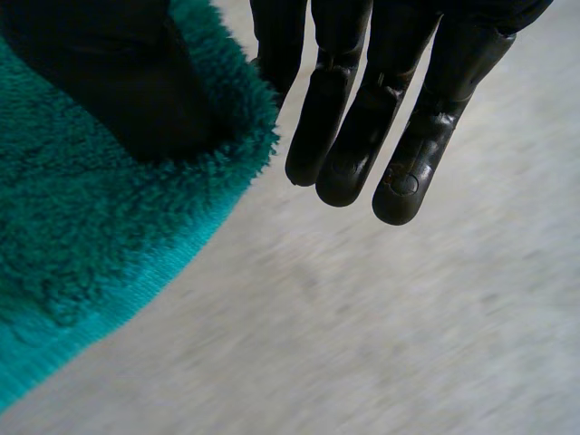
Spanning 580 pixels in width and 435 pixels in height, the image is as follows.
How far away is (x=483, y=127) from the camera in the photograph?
0.543m

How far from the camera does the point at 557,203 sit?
519mm

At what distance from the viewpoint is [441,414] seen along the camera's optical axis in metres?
0.424

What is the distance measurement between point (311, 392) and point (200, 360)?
0.440 ft

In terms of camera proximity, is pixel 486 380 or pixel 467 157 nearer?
pixel 486 380

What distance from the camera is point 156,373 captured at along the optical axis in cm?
40.5

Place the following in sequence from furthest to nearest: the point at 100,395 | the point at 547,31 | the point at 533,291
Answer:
the point at 547,31
the point at 533,291
the point at 100,395

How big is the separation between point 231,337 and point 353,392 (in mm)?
159

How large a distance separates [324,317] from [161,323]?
19.5cm

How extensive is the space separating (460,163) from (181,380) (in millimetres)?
473

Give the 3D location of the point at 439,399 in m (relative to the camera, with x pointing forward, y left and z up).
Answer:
(0.428, -0.185, -0.224)

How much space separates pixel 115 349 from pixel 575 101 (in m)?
0.768

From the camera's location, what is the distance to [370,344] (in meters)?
0.436

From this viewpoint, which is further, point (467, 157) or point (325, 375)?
point (467, 157)

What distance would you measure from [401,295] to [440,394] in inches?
4.89

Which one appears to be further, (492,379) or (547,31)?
(547,31)

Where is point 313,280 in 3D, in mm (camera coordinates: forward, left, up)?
(449, -33, -83)

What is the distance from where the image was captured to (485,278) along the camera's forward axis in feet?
1.561

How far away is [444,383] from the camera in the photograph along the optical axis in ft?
1.423

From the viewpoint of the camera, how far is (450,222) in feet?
1.617

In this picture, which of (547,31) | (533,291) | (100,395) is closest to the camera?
(100,395)

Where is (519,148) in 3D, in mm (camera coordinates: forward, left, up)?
(540, -355, 101)

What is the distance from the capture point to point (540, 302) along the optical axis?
47.4 cm
